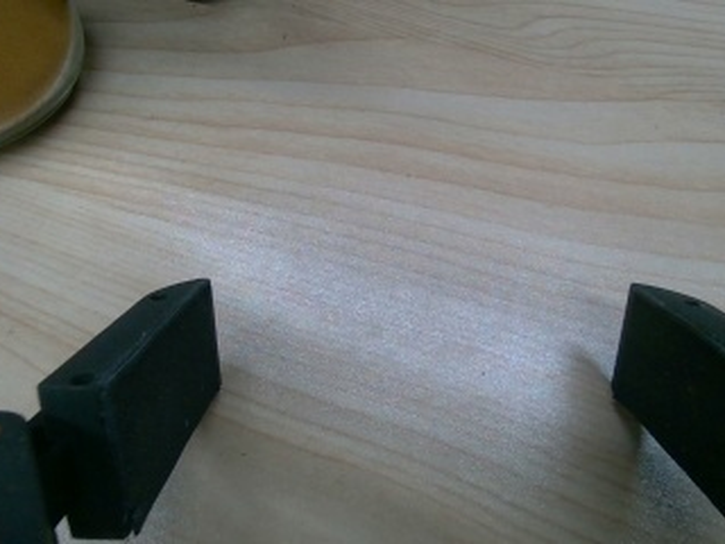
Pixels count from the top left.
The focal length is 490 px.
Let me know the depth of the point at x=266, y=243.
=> I'd say 10.0 centimeters.
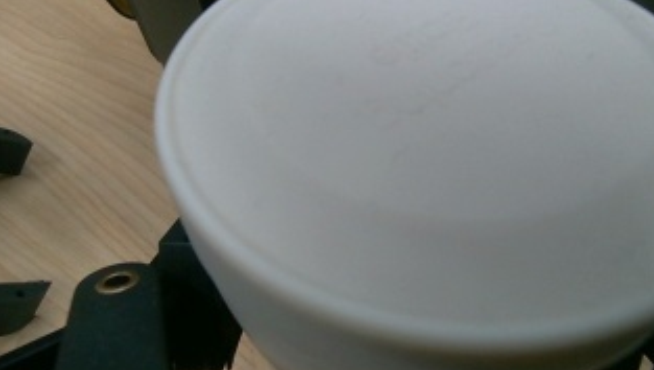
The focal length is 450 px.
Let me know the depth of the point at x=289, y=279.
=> I'd say 5.3 centimeters.
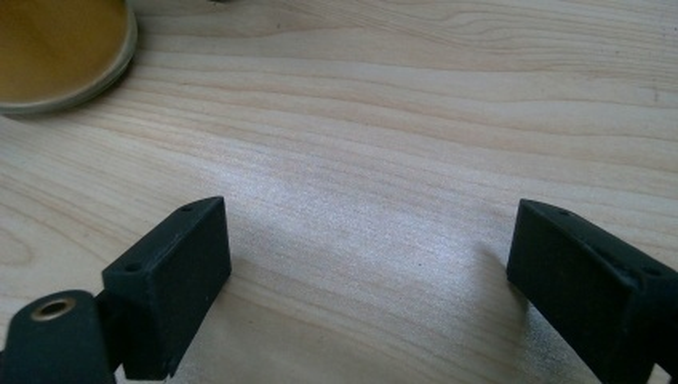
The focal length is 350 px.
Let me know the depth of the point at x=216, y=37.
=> I'd say 12.5 centimeters.
